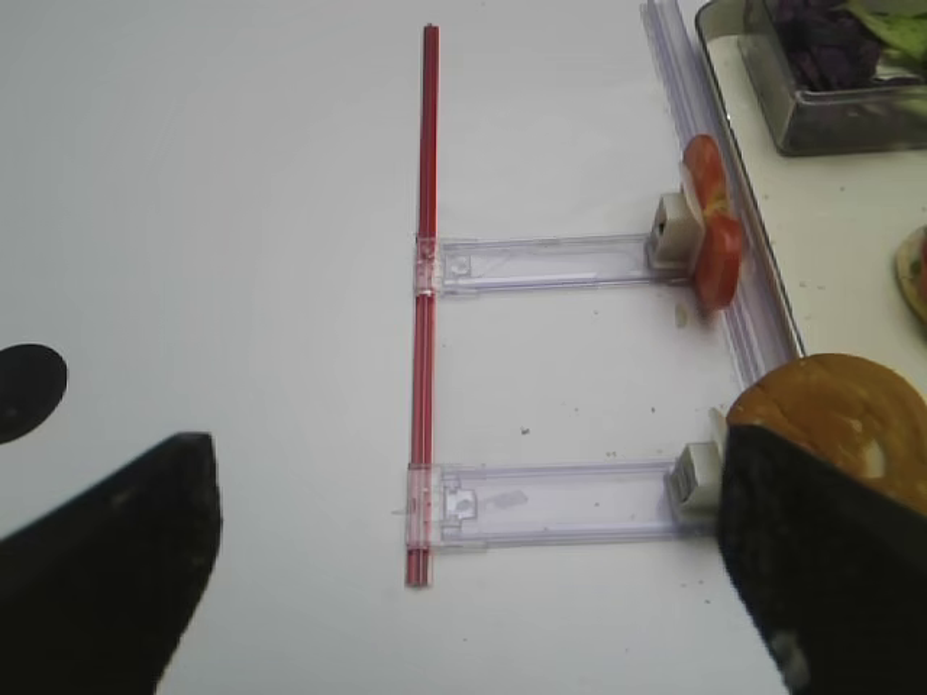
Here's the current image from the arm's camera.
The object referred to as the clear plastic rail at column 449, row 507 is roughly 12.0 cm long.
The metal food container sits 41.6 cm from the camera.
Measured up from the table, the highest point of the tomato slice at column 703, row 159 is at 6.4 cm.
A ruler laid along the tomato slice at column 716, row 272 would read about 4.7 cm.
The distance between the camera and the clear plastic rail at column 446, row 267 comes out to 40.8 cm.
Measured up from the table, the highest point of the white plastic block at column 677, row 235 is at 4.7 cm.
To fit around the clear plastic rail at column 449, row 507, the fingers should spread 3.5 cm.
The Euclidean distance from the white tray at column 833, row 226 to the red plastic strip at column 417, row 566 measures 29.6 cm.
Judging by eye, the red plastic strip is 31.8 cm from the camera.
